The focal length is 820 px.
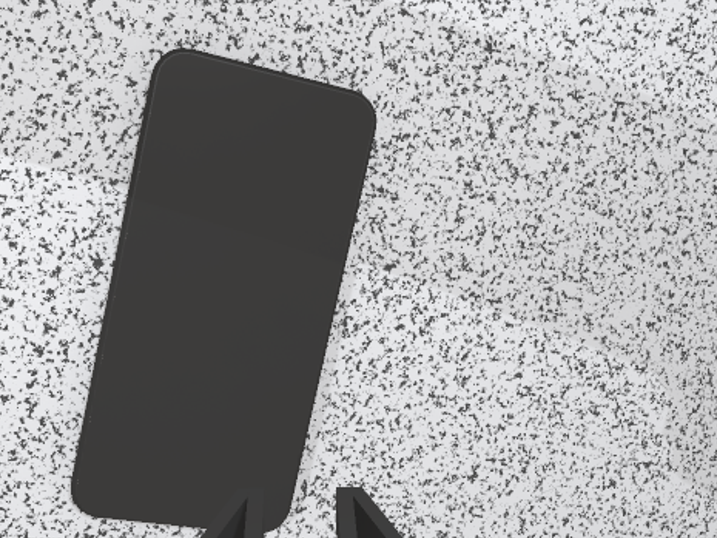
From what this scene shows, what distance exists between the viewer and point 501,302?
1.032 ft

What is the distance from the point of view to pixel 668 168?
32.7cm

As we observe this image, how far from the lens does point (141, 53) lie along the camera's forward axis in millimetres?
263

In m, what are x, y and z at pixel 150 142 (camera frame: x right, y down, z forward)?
(-0.067, -0.041, 0.260)

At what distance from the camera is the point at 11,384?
10.48 inches

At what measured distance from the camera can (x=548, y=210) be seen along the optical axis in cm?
31.4

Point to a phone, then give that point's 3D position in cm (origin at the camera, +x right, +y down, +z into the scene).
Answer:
(221, 290), at (-4.6, 0.7, 27.4)

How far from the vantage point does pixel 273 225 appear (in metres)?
0.276

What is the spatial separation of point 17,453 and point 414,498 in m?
0.146

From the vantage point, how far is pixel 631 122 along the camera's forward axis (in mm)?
319

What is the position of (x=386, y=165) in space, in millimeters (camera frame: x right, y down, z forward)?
(10, -37, 293)

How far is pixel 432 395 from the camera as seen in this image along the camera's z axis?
0.312 m
